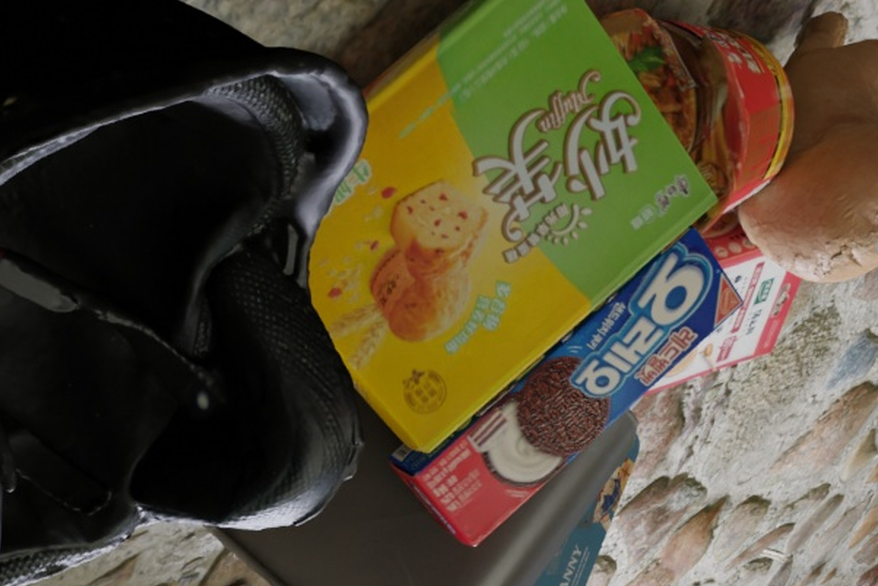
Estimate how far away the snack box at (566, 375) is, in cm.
73.6
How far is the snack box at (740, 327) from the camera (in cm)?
94.0
